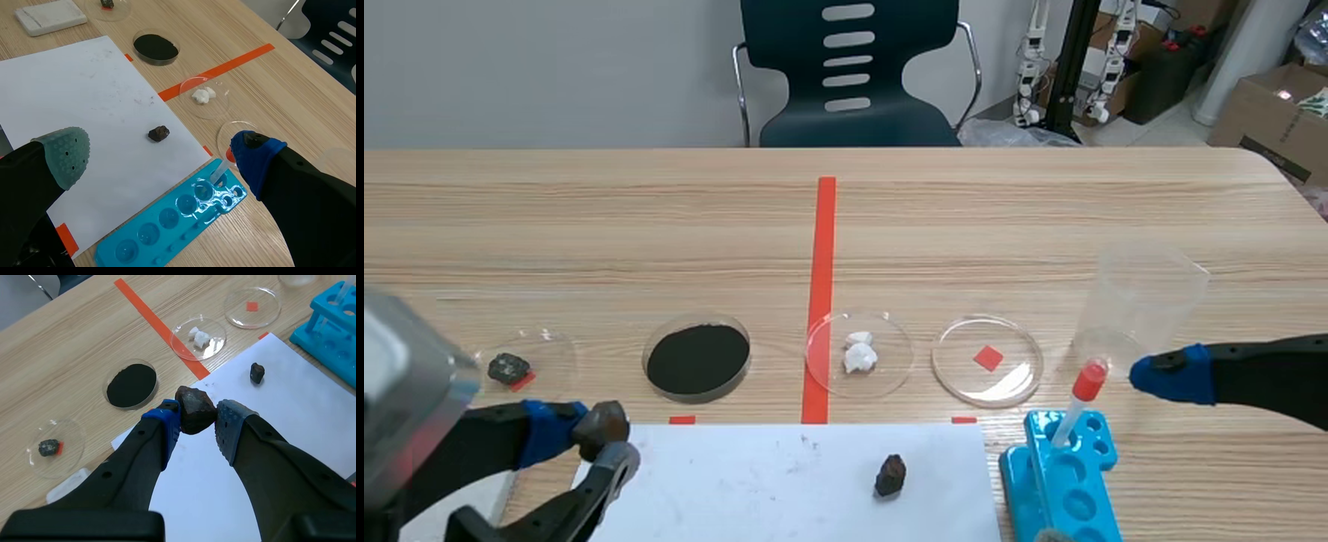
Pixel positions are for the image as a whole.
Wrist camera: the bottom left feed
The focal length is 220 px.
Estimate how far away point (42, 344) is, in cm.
43.1
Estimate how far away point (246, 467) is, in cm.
11.2
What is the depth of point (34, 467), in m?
0.321
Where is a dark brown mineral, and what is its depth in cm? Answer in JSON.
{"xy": [194, 409], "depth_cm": 13.6}
